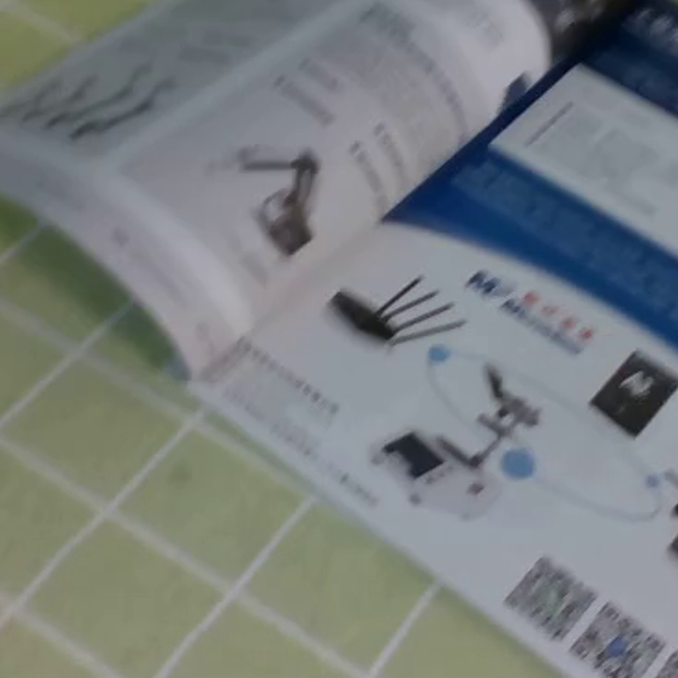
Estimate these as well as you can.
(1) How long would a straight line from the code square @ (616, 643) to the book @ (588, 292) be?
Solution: 132 millimeters
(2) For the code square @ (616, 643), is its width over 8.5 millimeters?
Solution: yes
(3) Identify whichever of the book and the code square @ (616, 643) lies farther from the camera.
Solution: the book
